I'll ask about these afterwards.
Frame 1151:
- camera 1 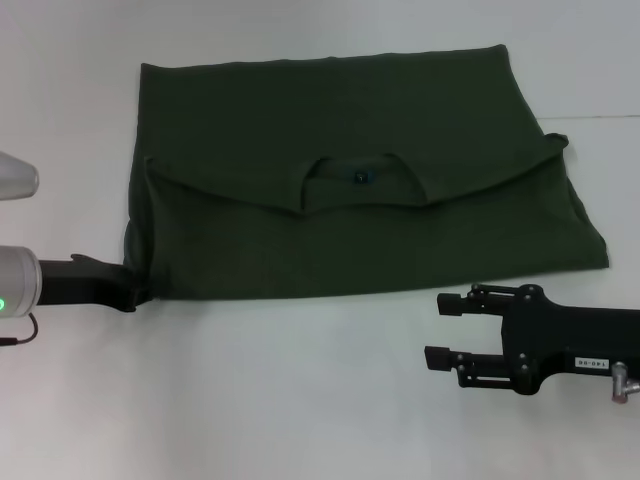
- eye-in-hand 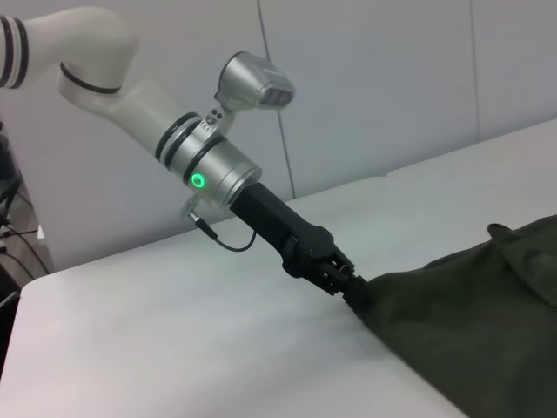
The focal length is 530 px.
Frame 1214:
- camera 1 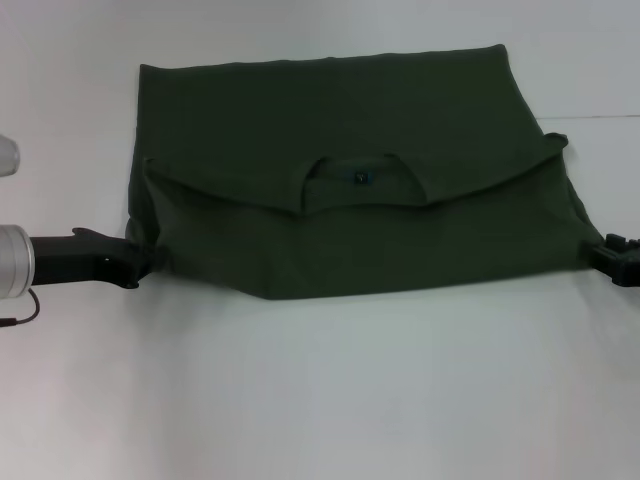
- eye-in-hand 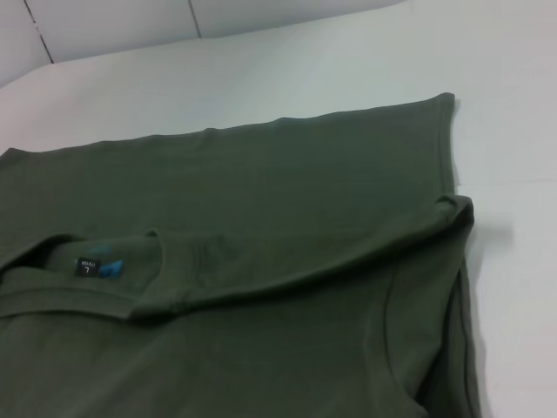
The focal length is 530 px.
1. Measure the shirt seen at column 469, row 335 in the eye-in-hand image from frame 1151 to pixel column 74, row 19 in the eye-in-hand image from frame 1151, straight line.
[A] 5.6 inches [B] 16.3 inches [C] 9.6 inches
[B]
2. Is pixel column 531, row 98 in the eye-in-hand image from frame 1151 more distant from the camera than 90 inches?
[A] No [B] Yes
[A]
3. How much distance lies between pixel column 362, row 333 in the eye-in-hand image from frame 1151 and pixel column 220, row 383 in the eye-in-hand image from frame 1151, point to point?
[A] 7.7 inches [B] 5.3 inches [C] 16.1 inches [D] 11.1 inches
[B]
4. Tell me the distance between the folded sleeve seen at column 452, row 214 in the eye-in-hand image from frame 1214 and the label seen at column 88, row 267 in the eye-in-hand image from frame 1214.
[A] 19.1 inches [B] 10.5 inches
[B]
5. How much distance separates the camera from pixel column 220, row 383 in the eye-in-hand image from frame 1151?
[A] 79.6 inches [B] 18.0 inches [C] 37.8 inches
[B]
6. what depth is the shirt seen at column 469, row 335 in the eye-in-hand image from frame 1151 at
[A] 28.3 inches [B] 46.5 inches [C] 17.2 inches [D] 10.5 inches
[C]
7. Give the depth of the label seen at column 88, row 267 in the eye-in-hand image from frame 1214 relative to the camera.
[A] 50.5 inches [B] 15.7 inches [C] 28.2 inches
[B]
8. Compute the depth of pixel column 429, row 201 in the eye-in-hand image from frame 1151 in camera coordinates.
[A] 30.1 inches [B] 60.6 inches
[A]
